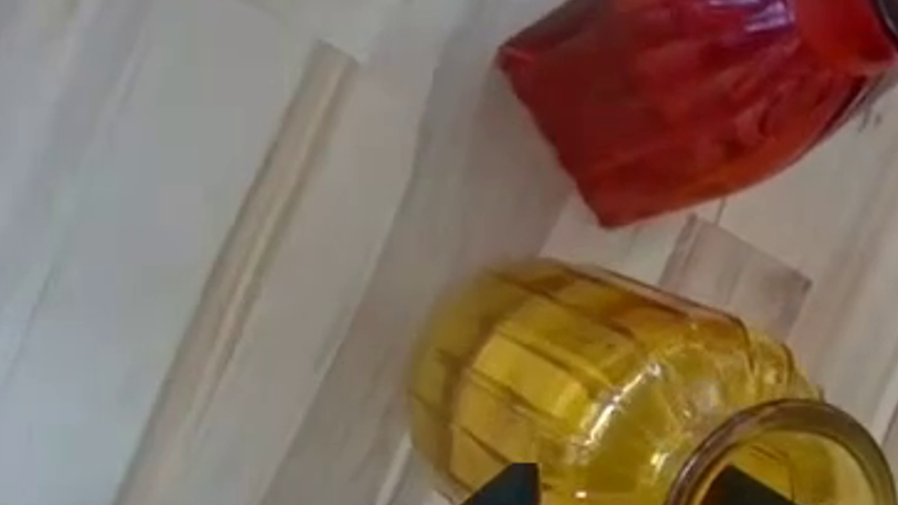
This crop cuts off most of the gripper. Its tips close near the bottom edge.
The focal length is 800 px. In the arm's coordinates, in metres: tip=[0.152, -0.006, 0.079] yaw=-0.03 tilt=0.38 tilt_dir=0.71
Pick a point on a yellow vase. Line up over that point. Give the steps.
Yellow vase: at (597, 379)
Going straight down, the gripper lands at: (630, 501)
Gap right in the picture ≈ 0.000 m
Gap up in the picture ≈ 0.016 m
Picture right, in the arm's axes = (cos(yaw), sin(yaw)) = (cos(-0.03), sin(-0.03)) = (1.000, -0.030)
Picture up, in the arm's axes = (-sin(yaw), cos(yaw)) = (0.030, 1.000)
Move = gap right · picture right + gap up · picture up = 0.000 · (1.000, -0.030) + 0.016 · (0.030, 1.000) = (0.000, 0.016) m
New position = tip + move = (0.152, -0.006) + (0.000, 0.016) = (0.152, 0.010) m
Length of the move = √(0.000² + 0.016²) = 0.016 m
Lined up already (within 0.02 m)? 0.016 < 0.02, so yes
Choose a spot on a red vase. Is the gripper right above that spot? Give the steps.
Red vase: at (703, 65)
Going straight down, the gripper lands at: (630, 501)
Gap right in the picture ≈ 0.023 m
Gap up in the picture ≈ 0.067 m
Picture right, in the arm's axes = (cos(yaw), sin(yaw)) = (cos(-0.03), sin(-0.03)) = (1.000, -0.030)
Picture up, in the arm's axes = (-sin(yaw), cos(yaw)) = (0.030, 1.000)
Move = gap right · picture right + gap up · picture up = 0.023 · (1.000, -0.030) + 0.067 · (0.030, 1.000) = (0.025, 0.066) m
New position = tip + move = (0.152, -0.006) + (0.025, 0.066) = (0.177, 0.060) m
Length of the move = √(0.025² + 0.066²) = 0.071 m
Lined up (within 0.02 m)? 0.071 ≥ 0.02, so no
